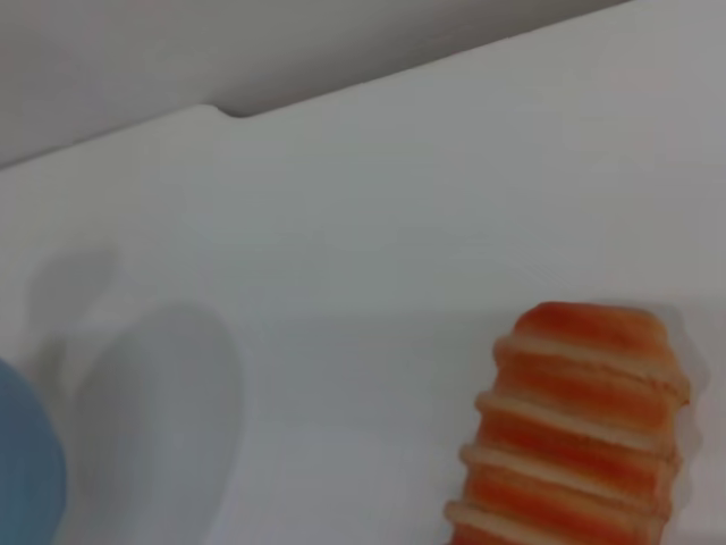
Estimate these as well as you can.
Question: i need the depth for the spot at (76, 72)
Use cm. No need to be exact. Tell me briefly.
Answer: 44 cm, roughly.

Question: Where along the depth axis is the spot at (70, 343), counting from the camera? Use cm. No need to be exact. Tell me briefly.
Answer: Depth: 43 cm.

Question: Measure how much further back the spot at (93, 232) is relative to the spot at (371, 123). Use cm. No need to be exact. Answer in a sentence.
Answer: The spot at (93, 232) is 12 cm farther back.

Question: From where the camera is, is the spot at (228, 304) the more distant one compared to the spot at (677, 23)?
Answer: Yes.

Question: Please report the distance between the lens and the spot at (611, 89). Use cm. No need to be exact. Tell me briefly.
Answer: Estimated at 27 cm.

Question: Roughly how far is the spot at (371, 123) from the spot at (76, 72) in the actual scene? Use cm. No need to be exact. Tell me briefly.
Answer: Roughly 22 cm.

